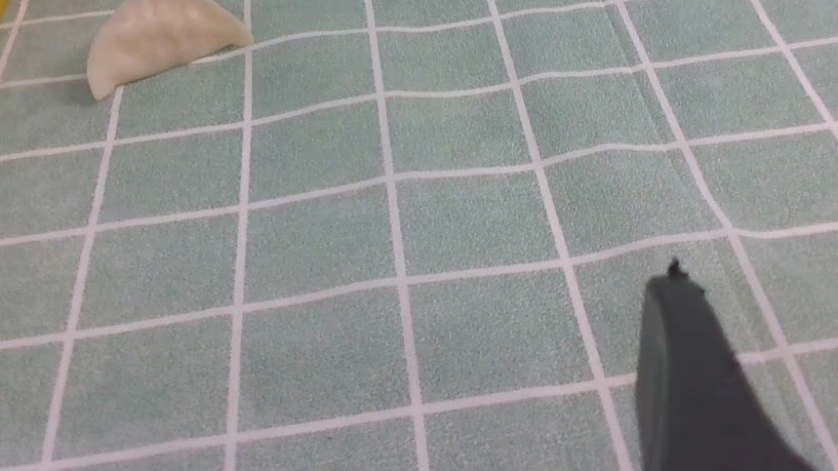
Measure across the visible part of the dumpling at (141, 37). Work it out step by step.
True size ~ 5.1 cm
Edge pixels: (88, 57), (222, 8)
Size in pixels = sqrt((222 - 88)**2 + (57 - 8)**2) = 143 px
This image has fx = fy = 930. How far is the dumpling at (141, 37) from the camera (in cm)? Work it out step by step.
Distance from the camera = focal length * true size / size in pixels = 930 * 5.1 / 143 = 33.2 cm
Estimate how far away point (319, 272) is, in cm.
27.5
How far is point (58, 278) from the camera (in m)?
0.283
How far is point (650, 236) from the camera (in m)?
0.272
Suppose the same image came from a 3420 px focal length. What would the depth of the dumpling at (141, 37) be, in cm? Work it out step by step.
Distance from the camera = focal length * true size / size in pixels = 3420 * 5.1 / 143 = 122.0 cm
